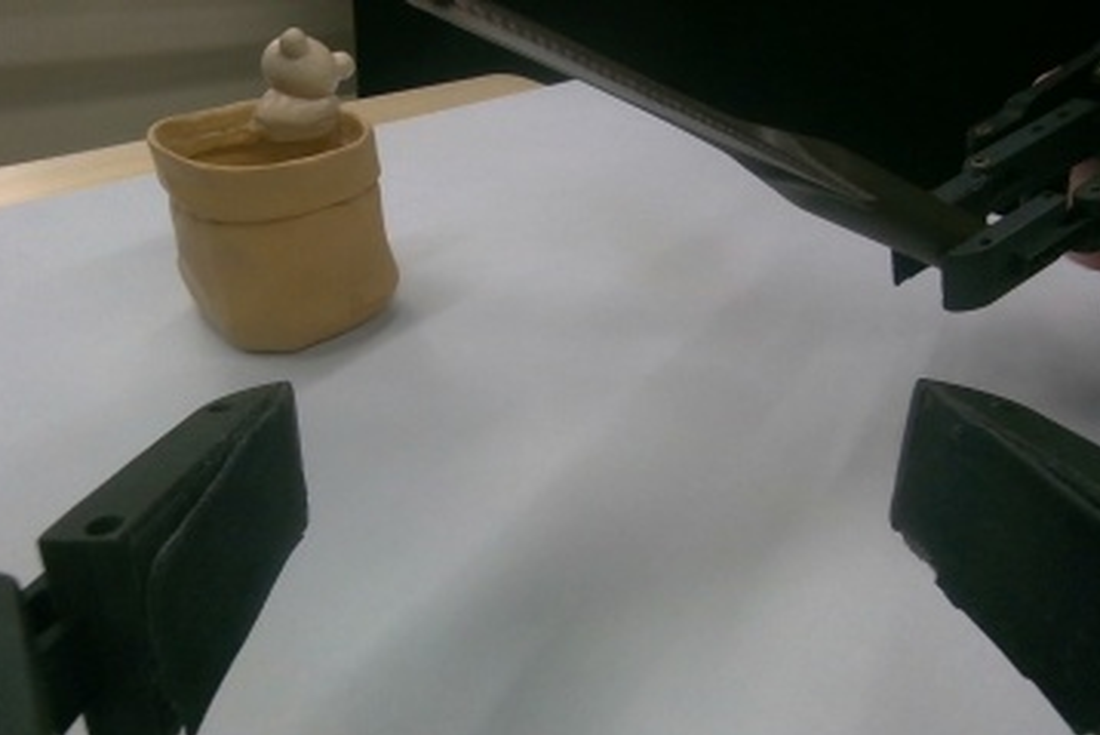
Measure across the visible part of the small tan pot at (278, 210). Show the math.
Actual size ≈ 7.1 cm
Opposite edges: (179, 244), (378, 202)
Size in pixels = √((378 − 179)² + (244 − 202)²) = 203 px
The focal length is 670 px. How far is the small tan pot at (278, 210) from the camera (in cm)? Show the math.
Distance from the camera = focal length × actual size ÷ size in pixels = 670 × 7.1 ÷ 203 = 23.4 cm
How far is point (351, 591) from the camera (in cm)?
18.5
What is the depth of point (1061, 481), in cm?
6.6
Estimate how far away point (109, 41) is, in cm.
126.0
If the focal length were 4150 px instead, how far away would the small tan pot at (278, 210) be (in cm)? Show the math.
Distance from the camera = focal length × actual size ÷ size in pixels = 4150 × 7.1 ÷ 203 = 145.1 cm
